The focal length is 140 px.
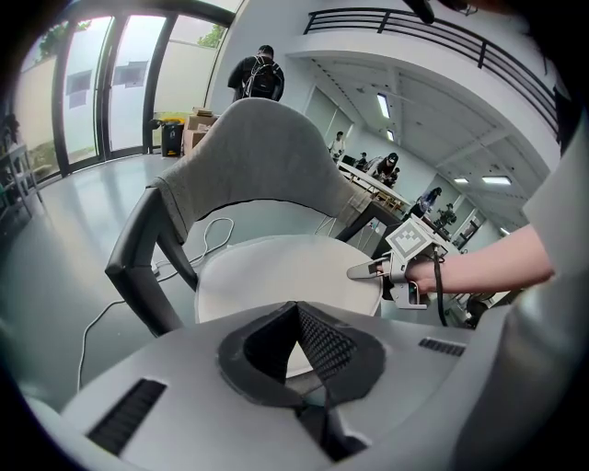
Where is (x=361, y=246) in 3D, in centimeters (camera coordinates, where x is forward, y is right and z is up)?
(148.2, 75.9, -12.2)

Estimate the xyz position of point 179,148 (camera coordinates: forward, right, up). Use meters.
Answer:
(1.605, -1.830, 1.382)

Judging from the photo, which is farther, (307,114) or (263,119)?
(307,114)

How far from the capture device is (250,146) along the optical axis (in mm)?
279

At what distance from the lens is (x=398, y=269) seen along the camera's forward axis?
0.214 meters

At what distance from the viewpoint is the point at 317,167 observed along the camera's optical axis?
14.76 inches

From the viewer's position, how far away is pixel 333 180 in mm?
388

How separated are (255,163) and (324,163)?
19.5 centimetres

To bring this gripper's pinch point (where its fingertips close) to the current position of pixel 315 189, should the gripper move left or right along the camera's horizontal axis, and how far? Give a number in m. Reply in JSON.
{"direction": "right", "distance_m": 0.055}

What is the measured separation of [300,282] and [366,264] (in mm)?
153

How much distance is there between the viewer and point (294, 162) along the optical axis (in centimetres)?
35.9

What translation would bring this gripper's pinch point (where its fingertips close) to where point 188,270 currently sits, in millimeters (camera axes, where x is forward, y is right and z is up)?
(101, -199, -11)

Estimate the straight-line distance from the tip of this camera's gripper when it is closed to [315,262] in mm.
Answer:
245

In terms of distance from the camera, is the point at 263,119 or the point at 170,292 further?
the point at 170,292

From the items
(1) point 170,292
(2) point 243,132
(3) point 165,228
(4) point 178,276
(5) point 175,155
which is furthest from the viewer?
(5) point 175,155

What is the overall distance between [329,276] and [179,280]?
71.9cm

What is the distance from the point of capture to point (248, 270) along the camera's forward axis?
0.295 m

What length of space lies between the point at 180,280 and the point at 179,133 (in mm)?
2290

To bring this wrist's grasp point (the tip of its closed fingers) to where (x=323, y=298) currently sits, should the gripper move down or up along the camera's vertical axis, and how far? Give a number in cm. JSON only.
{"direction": "down", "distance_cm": 8.3}

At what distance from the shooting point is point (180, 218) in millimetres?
161

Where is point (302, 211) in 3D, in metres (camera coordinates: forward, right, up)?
(1.603, 0.093, 0.285)

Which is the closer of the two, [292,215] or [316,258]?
[316,258]

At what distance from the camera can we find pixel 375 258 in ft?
1.214

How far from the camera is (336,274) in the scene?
0.329m

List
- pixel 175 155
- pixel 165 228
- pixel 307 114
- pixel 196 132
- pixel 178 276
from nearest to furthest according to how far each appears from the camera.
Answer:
1. pixel 165 228
2. pixel 178 276
3. pixel 196 132
4. pixel 175 155
5. pixel 307 114

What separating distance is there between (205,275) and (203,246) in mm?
615

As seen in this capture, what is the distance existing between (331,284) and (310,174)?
305 millimetres
